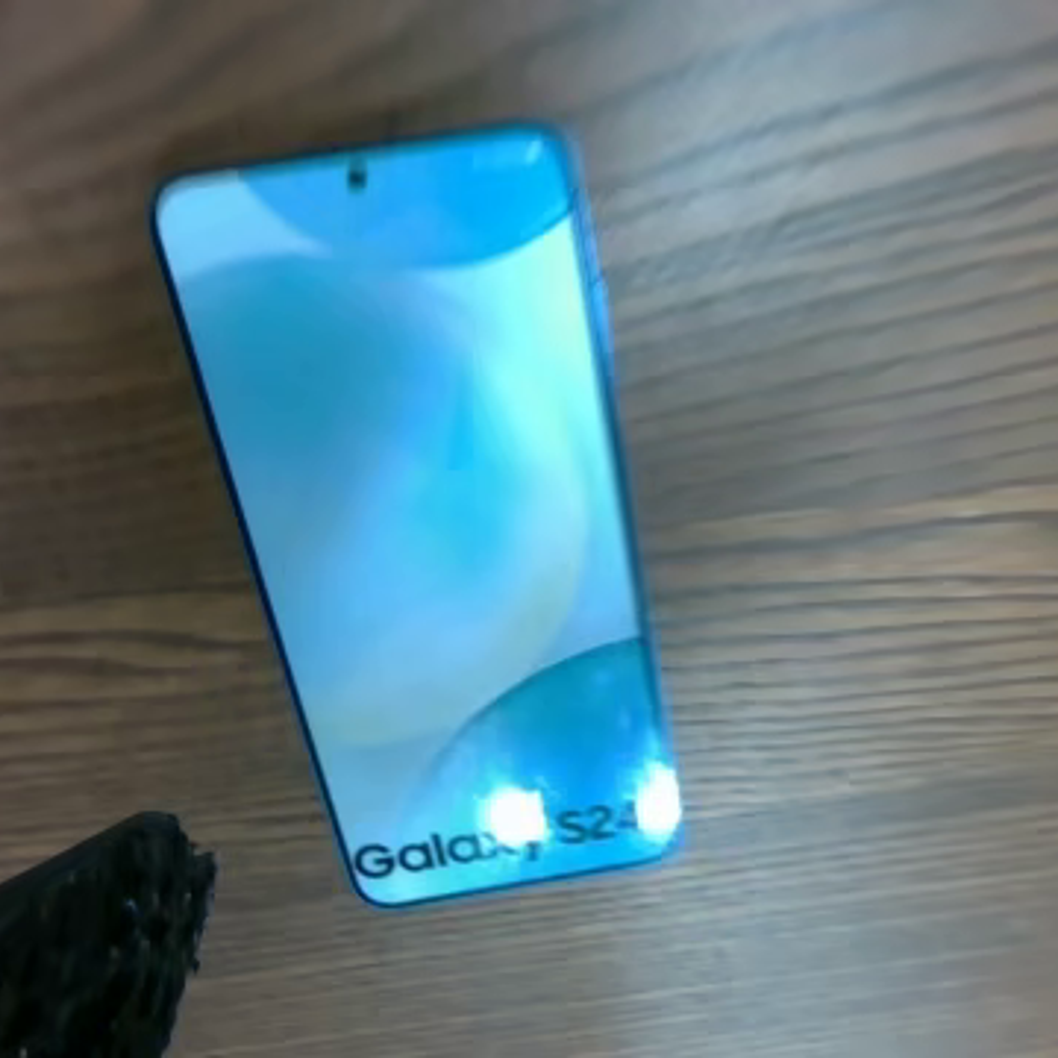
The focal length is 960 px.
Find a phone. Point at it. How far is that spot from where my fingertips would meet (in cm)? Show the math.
Where the fingertips would meet: pixel (654, 869), depth ≈ 9.5 cm
Phone: pixel (377, 265), depth ≈ 16.8 cm
Ahead = object depth - fingertip depth = 16.8 - 9.5 = 7.3 cm
Right of the fingertips ≈ -4.9 cm
Down from the fingertips ≈ -8.0 cm
Total distance = √(ahead² + right² + down²) = √(7.3² + (-4.9)² + (-8.0)²) = 11.9 cm
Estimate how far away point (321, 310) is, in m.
0.169
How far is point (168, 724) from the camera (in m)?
0.203
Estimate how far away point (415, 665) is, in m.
0.194
